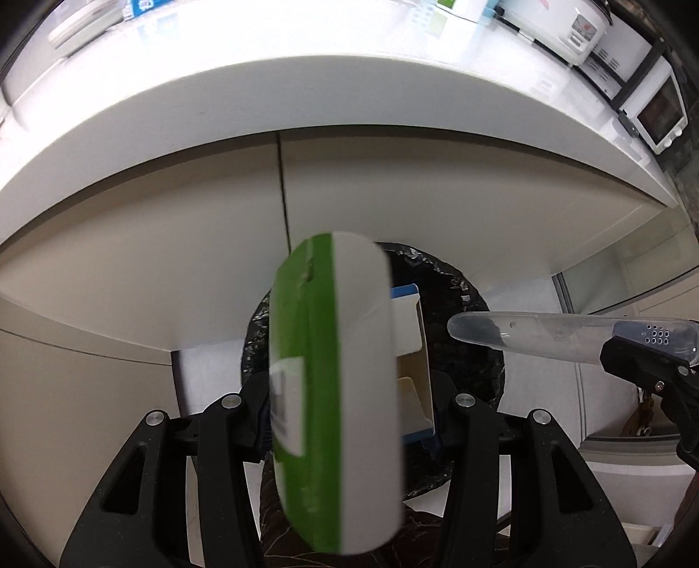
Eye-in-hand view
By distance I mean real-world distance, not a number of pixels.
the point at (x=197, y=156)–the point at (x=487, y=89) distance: 6.1 inches.
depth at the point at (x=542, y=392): 37.0 inches.
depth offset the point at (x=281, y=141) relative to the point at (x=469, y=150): -1.2 inches.
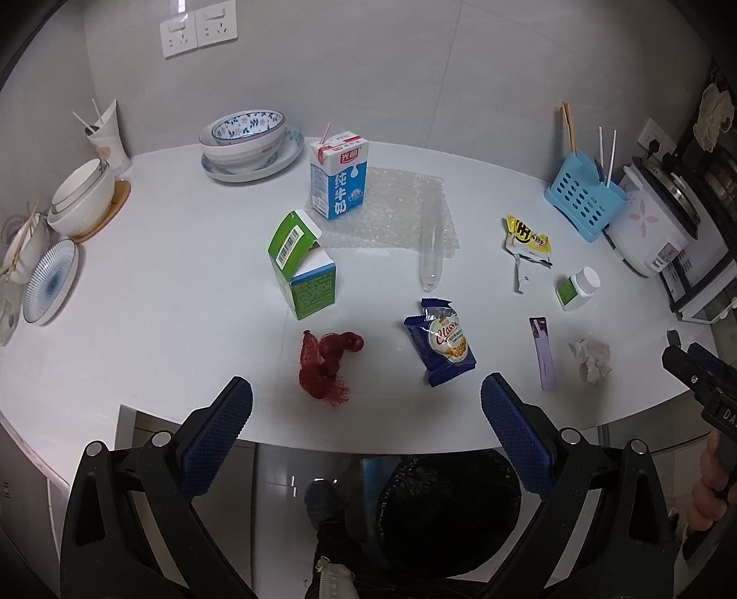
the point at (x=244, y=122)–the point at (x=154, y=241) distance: 10.8 inches.
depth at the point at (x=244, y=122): 16.6 inches.
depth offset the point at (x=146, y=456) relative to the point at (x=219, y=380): -8.5 inches.
